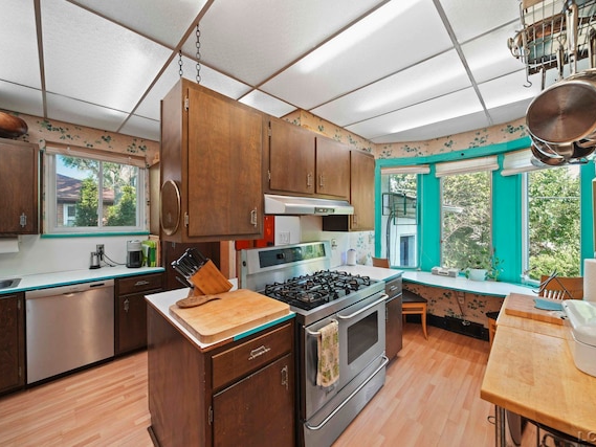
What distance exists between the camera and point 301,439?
4.64 feet

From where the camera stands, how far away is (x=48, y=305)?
208 cm

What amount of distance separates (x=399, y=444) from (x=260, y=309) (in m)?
1.34

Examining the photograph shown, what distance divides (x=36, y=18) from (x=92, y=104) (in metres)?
1.05

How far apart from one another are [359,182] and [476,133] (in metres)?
1.81

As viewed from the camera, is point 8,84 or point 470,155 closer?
point 8,84

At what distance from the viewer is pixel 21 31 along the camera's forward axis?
1.34 metres

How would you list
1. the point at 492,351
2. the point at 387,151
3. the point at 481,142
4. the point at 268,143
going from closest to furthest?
the point at 492,351 → the point at 268,143 → the point at 481,142 → the point at 387,151

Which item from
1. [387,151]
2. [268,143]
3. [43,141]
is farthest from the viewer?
[387,151]

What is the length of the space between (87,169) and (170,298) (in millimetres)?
2405

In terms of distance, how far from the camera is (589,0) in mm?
1123

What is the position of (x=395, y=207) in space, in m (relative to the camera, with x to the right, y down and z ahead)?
(1.50, -0.25, 3.84)

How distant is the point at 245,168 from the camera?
1626mm

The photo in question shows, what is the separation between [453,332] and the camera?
3.28m

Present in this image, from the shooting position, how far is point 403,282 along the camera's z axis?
3393 mm

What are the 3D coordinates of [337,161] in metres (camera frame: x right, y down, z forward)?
(0.39, -0.62, 2.43)

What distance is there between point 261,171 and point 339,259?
5.70ft

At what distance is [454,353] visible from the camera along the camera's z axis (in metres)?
2.75

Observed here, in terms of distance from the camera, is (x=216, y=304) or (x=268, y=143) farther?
(x=268, y=143)

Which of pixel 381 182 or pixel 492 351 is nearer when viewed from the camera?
pixel 492 351

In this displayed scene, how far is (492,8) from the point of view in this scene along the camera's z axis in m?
1.34

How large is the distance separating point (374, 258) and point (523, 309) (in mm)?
1868

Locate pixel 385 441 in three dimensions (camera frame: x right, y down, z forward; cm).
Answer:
(58, 145, 164)
